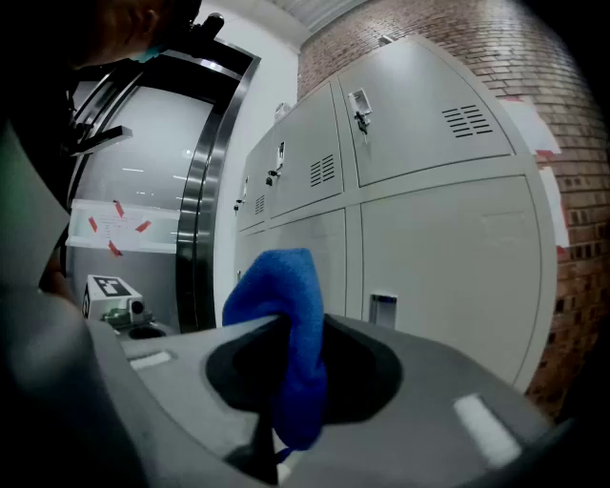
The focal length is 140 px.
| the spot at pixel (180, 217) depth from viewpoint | 25 inches. |
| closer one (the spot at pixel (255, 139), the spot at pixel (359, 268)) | The spot at pixel (359, 268). |
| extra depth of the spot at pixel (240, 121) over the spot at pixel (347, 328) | 25 inches. |
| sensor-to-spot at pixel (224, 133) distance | 25 inches. |
